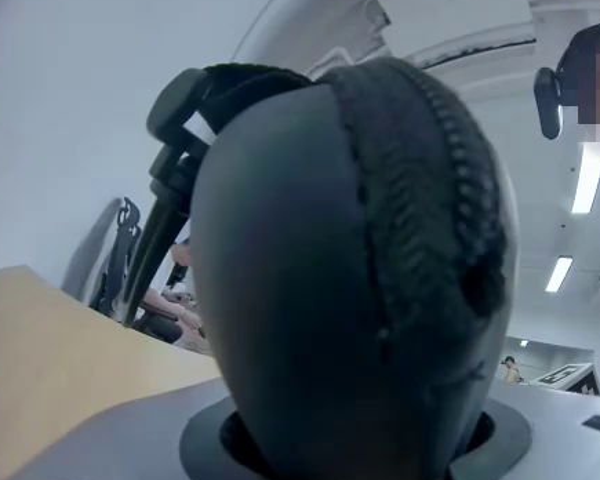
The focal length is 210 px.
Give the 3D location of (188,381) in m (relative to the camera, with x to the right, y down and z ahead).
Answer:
(-0.352, 0.397, 0.531)

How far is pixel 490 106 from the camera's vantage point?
134.6 cm

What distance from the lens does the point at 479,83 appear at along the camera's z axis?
1.028 metres

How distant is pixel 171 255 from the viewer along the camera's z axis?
1.452 metres

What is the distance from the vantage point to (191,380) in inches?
21.58

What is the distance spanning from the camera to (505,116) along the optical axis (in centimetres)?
129.0

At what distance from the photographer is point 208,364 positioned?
720 mm

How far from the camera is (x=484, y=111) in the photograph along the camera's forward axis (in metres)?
1.413

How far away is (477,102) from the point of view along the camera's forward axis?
1411 mm

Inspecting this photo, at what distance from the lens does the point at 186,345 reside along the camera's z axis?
7.914 feet
